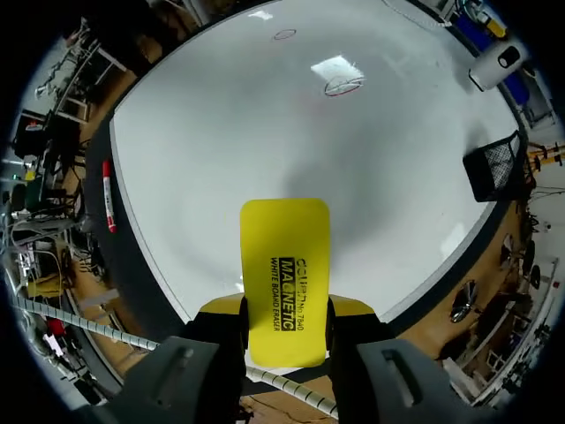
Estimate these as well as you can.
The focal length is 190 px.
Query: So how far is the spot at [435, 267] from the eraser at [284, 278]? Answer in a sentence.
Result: The eraser at [284, 278] lies at a distance from the spot at [435, 267] of about 21 cm.
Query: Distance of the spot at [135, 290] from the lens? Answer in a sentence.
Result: The scene depth at the spot at [135, 290] is 22 cm.
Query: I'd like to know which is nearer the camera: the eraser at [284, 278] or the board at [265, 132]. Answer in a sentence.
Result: For the eraser at [284, 278] versus the board at [265, 132], closer to the camera is the eraser.
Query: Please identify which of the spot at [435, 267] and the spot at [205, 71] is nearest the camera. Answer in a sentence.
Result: Comparing the spot at [435, 267] with the spot at [205, 71], the nearer to the camera is the spot at [435, 267].
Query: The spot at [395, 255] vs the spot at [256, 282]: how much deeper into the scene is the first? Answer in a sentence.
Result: The difference in camera distance, the spot at [395, 255] minus the spot at [256, 282], is 9 cm.
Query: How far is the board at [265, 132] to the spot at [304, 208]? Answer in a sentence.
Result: As the crow flies, the board at [265, 132] to the spot at [304, 208] is 14 cm.
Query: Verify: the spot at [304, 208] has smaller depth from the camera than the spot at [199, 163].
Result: yes
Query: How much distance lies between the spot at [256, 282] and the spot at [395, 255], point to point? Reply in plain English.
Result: Straight-line distance, the spot at [256, 282] to the spot at [395, 255]: 17 cm.
